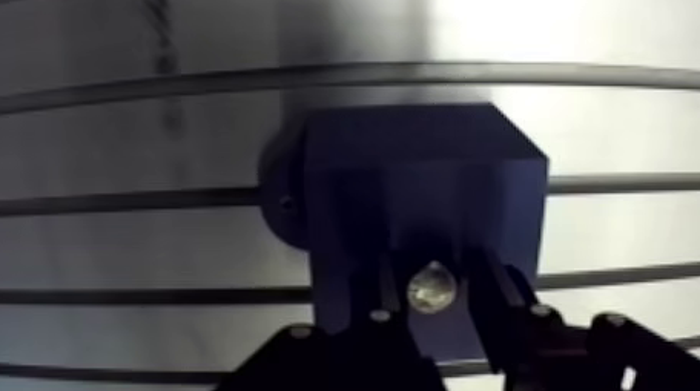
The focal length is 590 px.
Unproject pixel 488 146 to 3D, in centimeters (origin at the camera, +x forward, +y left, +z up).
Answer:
(18.5, -4.4, 1.6)

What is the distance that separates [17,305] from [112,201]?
3.40 inches

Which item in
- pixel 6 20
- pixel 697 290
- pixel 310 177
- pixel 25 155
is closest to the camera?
pixel 310 177

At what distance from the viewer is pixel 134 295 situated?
0.272m

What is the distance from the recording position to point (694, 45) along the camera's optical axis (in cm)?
22.7

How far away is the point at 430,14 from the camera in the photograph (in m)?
0.222

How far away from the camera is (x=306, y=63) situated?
0.747 feet

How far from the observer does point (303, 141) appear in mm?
238

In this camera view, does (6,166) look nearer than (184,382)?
Yes

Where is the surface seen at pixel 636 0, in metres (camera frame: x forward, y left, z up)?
(0.220, -0.122, 0.083)

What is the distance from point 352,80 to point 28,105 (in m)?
0.145

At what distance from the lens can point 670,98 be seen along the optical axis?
23.6 centimetres

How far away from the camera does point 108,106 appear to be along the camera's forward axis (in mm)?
231

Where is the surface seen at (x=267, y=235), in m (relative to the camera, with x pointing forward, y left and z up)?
(0.256, 0.036, -0.017)

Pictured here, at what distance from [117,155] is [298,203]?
0.082 metres

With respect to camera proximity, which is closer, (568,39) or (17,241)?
(568,39)

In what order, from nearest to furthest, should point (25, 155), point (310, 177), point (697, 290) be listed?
point (310, 177) < point (25, 155) < point (697, 290)

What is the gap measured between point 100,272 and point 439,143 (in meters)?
0.173

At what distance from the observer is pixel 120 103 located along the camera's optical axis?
0.231 m

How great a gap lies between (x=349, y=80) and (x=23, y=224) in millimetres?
167

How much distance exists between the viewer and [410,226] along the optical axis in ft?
0.585

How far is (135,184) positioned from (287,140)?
0.070 meters

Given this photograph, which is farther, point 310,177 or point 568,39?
point 568,39
